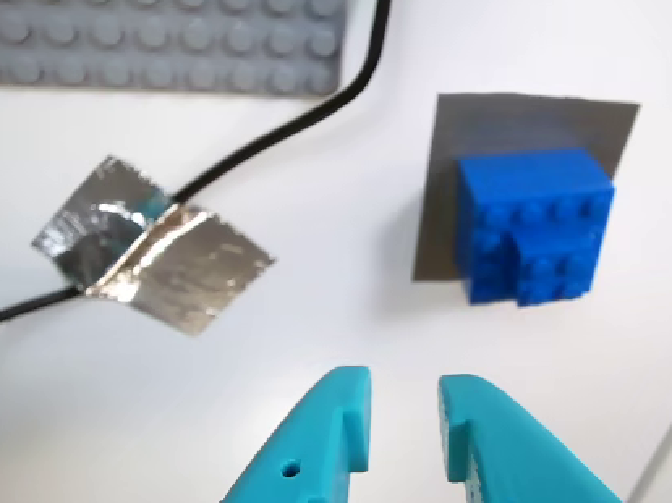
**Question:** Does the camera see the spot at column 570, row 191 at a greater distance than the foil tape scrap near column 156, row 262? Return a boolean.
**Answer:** False

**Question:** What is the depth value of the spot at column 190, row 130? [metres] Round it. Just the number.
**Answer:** 0.13

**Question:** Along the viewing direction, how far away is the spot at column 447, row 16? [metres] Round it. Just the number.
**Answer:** 0.12

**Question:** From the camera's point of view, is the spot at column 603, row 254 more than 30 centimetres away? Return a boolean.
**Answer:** False

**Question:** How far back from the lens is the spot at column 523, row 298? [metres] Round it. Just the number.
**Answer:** 0.12

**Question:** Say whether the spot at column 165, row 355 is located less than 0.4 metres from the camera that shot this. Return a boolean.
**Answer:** True

